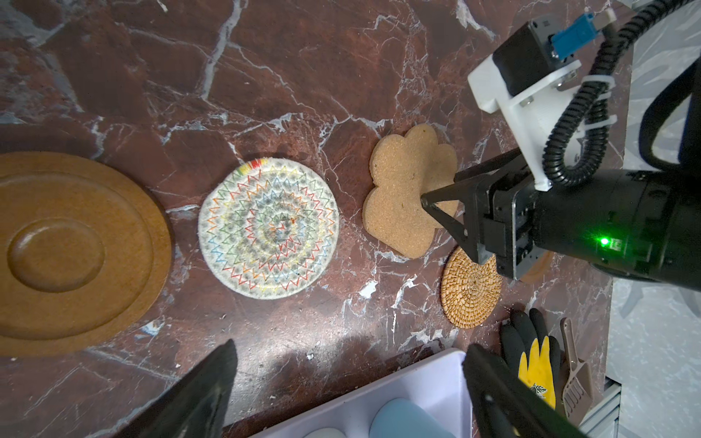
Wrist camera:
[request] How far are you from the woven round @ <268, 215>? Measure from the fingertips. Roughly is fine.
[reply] around 0.13 meters
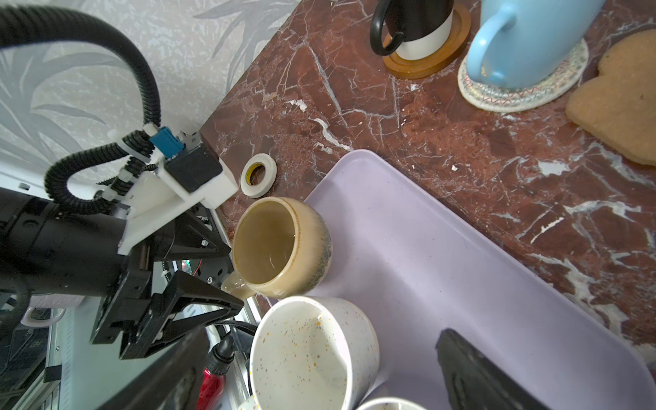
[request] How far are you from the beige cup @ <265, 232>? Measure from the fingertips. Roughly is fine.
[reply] around 0.19 meters
